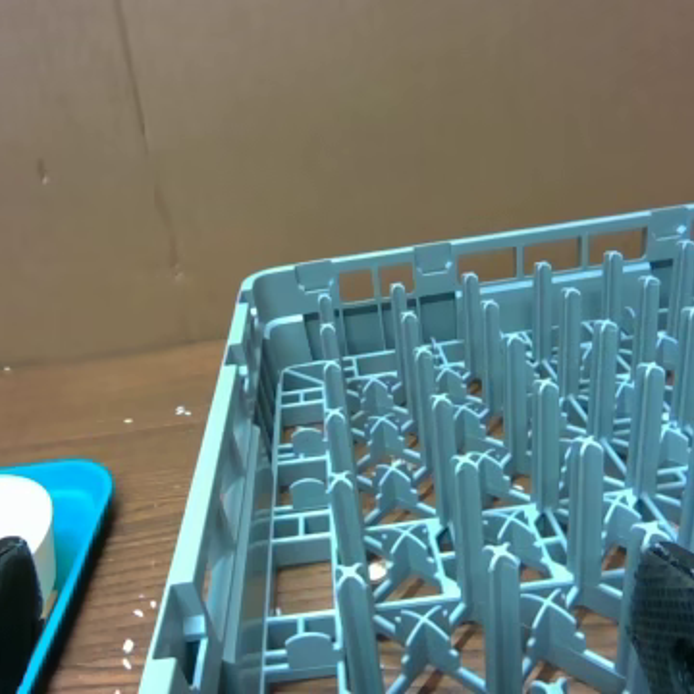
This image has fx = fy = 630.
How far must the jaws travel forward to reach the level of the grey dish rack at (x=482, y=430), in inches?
10.6 inches

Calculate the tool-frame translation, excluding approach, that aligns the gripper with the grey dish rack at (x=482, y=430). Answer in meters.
Right by 0.093 meters, then down by 0.145 meters

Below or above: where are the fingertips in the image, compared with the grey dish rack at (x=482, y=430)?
Below

